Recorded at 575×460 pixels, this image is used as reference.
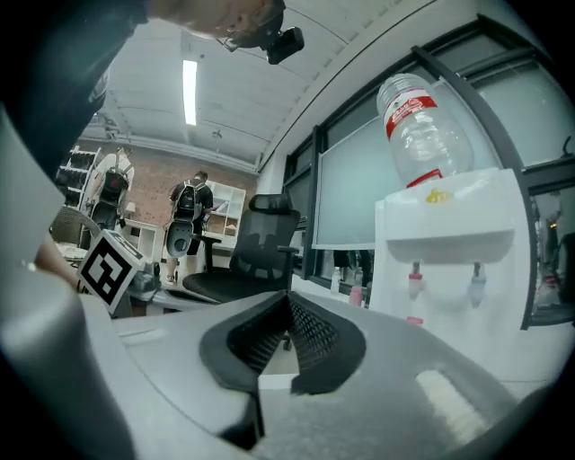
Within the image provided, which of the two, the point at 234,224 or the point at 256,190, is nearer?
the point at 234,224

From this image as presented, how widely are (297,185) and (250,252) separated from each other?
56.75 inches

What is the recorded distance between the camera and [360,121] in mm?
1188

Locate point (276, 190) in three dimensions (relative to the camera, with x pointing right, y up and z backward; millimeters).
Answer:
(-205, 641, -2311)

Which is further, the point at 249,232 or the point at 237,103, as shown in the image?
the point at 237,103

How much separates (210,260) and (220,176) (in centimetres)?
259.6

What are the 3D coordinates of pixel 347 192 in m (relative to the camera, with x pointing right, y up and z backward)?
(0.559, 0.323, -1.208)

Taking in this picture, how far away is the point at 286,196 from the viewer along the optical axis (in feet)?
3.53

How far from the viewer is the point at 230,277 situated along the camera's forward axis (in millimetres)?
764

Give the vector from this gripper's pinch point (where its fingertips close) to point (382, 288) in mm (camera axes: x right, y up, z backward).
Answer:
(201, -75, -127)

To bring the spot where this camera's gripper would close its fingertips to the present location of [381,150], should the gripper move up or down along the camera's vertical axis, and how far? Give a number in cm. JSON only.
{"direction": "up", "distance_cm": 69.1}

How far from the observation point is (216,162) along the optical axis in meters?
2.64

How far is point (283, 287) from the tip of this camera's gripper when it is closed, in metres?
0.64

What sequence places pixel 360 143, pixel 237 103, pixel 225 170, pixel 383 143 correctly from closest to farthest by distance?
pixel 383 143 < pixel 360 143 < pixel 237 103 < pixel 225 170

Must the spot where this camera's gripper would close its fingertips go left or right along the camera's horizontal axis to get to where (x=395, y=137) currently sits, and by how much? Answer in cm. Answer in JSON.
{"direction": "right", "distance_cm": 32.0}

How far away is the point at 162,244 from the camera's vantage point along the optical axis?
2.08 meters

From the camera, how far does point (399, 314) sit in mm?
202

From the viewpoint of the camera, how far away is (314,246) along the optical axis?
143.9 cm

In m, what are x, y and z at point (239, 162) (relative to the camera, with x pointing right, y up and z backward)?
(-1.051, 1.399, -2.689)

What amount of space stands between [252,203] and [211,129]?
2.31 m

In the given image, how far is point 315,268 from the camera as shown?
142.3 cm

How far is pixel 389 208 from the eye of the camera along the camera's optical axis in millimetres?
248

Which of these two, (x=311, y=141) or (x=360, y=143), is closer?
(x=360, y=143)

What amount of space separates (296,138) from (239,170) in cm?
159.1

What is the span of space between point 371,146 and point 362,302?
4.088ft

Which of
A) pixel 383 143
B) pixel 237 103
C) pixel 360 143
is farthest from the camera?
pixel 237 103

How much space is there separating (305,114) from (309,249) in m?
1.81
